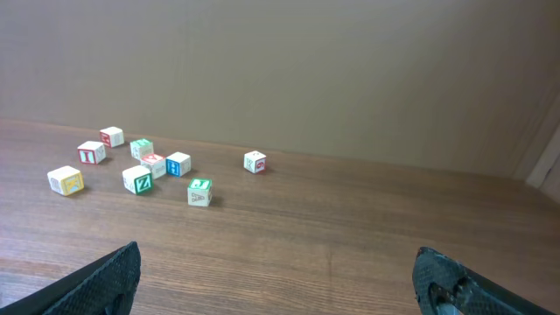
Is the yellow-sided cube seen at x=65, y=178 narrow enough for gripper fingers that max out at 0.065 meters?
Yes.

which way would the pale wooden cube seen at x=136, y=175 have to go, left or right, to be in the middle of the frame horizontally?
Right.

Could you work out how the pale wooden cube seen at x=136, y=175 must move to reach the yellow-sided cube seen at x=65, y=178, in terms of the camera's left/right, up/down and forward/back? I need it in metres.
Left 0.091 meters, down 0.002 meters and back 0.026 meters.

